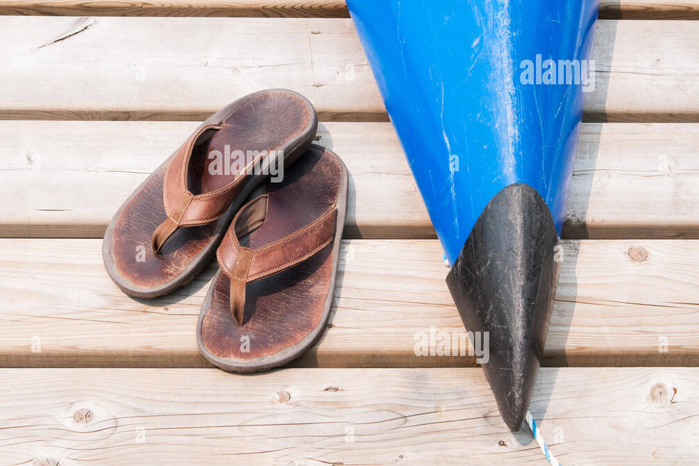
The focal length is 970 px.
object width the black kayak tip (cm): 11.8
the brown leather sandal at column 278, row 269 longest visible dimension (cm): 29.0
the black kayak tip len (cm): 26.8
